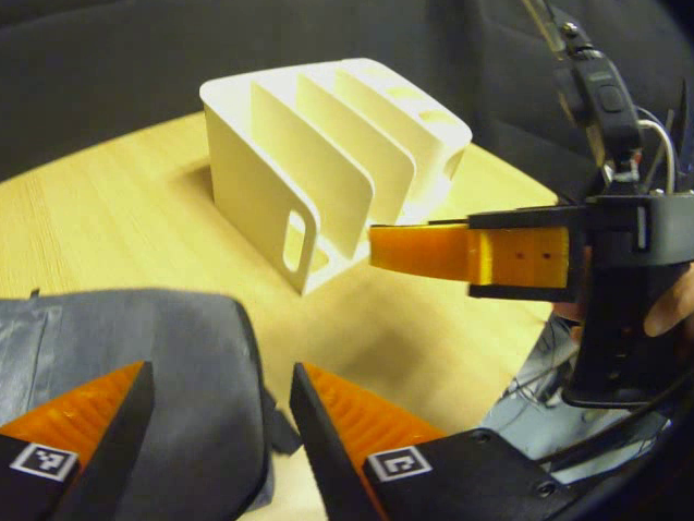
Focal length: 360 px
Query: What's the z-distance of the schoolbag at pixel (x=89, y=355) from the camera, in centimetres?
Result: Around 24.8 cm.
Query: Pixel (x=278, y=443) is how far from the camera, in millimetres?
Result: Around 263 mm.
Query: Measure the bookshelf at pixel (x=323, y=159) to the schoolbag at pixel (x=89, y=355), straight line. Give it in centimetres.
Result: Around 34.2 cm.
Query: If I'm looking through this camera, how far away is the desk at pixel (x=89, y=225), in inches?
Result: Around 15.0 in.
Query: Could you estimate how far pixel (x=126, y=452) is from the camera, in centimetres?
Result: Around 8.4 cm.
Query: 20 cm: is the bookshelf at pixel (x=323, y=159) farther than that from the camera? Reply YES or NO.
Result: YES.
